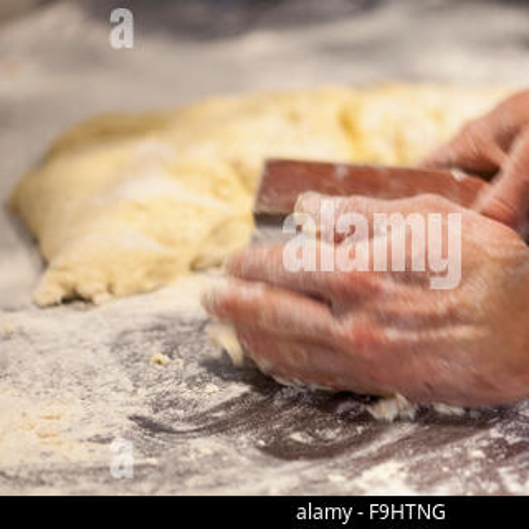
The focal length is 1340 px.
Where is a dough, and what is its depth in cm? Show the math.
Position in the image: (204, 174)
Edge pixels: (35, 233), (501, 90)
Apparent span = √((501 - 35)² + (233 - 90)²) = 487 px
Real span ≈ 28.0 cm
Depth = focal length · real span / apparent span = 1340 · 28.0 / 487 = 77.0 cm
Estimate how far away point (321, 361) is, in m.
0.566
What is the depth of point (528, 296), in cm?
52.3
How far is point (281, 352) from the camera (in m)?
0.575
